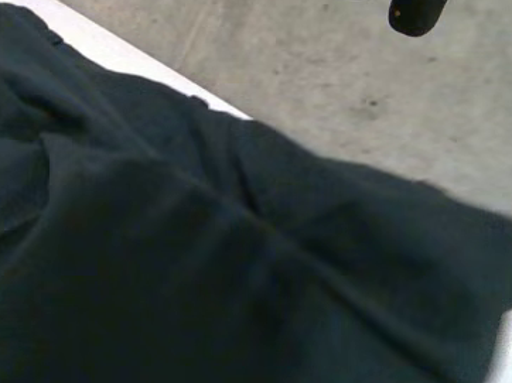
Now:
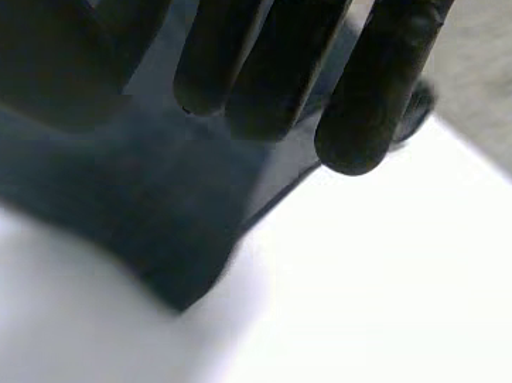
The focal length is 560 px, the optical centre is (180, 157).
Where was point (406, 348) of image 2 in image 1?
out of view
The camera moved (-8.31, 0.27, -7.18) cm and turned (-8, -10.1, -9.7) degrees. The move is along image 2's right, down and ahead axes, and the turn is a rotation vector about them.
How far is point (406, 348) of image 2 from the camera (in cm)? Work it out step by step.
Match in image 1: out of view, so can't triangulate
Depth ≈ 25.9 cm
